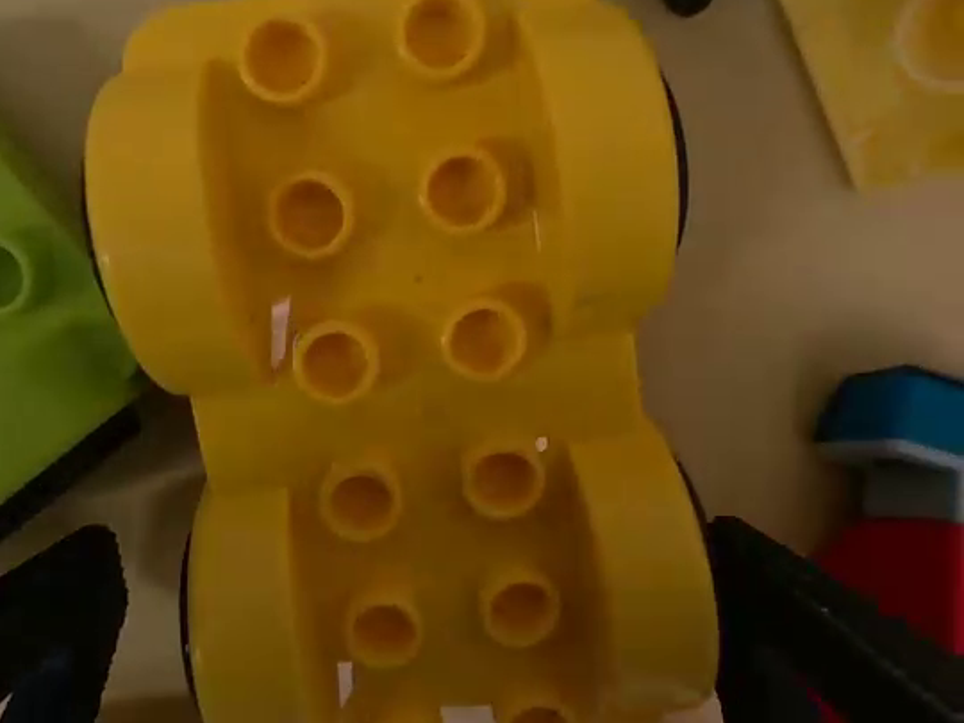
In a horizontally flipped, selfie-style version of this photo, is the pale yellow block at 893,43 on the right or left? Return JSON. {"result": "left"}
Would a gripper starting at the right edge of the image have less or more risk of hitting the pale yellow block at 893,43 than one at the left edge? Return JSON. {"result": "more"}
